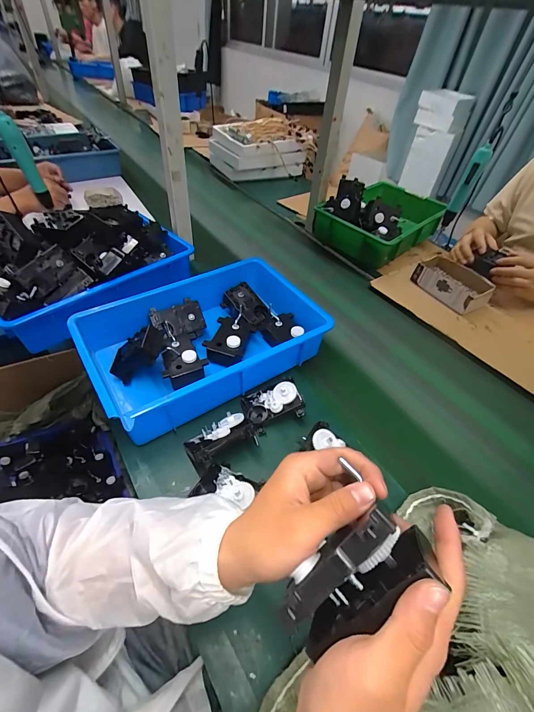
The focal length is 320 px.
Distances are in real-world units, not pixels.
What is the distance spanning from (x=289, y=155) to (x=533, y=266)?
956 millimetres

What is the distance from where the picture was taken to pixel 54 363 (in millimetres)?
1064

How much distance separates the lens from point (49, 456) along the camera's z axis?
1063 millimetres

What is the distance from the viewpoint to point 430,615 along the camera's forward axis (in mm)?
174

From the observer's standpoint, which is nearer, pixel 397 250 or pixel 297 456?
pixel 297 456

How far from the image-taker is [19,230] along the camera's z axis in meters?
0.633

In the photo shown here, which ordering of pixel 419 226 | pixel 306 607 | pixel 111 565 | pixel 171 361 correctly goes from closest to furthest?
pixel 306 607 < pixel 111 565 < pixel 171 361 < pixel 419 226

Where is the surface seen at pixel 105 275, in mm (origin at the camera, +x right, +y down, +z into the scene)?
(-329, -164, 656)

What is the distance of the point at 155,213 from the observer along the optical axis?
4.428 ft

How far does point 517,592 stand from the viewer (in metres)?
0.353

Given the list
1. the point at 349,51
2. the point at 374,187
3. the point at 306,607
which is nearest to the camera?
the point at 306,607

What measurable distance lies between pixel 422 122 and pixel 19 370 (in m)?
2.312

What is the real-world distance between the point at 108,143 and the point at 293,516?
4.956ft

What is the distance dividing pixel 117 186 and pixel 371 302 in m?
0.981

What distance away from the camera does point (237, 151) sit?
1236mm

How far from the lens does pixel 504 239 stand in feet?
3.356

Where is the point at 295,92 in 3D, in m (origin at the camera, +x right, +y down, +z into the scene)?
(0.204, -1.860, 2.270)

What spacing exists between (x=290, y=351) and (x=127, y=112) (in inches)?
90.15

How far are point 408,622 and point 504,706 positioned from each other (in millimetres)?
213

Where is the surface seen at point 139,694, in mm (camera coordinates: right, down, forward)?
(-148, 394, 373)

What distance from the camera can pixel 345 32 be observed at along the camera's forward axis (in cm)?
69.0

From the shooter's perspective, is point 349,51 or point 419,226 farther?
point 419,226

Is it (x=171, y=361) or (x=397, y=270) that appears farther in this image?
(x=397, y=270)
